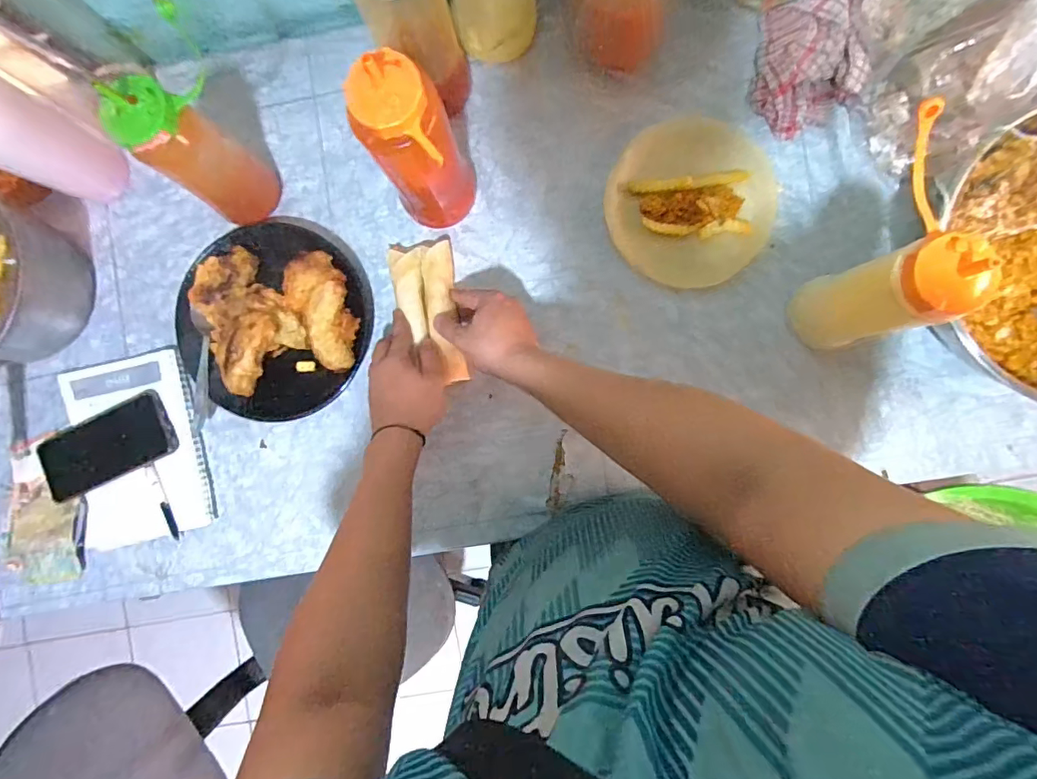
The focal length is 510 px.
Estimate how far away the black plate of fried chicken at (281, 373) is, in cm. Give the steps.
Endpoints: (273, 217), (273, 423)
Actual size ≈ 22.8 cm
Apparent size = 423 - 217 = 206 px
Distance = focal length * actual size / apparent size = 510 * 22.8 / 206 = 56.4 cm
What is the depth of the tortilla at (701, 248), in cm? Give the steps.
Endpoints: (603, 203), (778, 203)
Actual size ≈ 19.4 cm
Apparent size = 778 - 603 = 175 px
Distance = focal length * actual size / apparent size = 510 * 19.4 / 175 = 56.5 cm
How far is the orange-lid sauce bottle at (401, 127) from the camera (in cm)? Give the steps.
Endpoints: (360, 55), (464, 219)
Actual size ≈ 18.3 cm
Apparent size = sqrt((464 - 360)^2 + (219 - 55)^2) = 194 px
Distance = focal length * actual size / apparent size = 510 * 18.3 / 194 = 48.1 cm
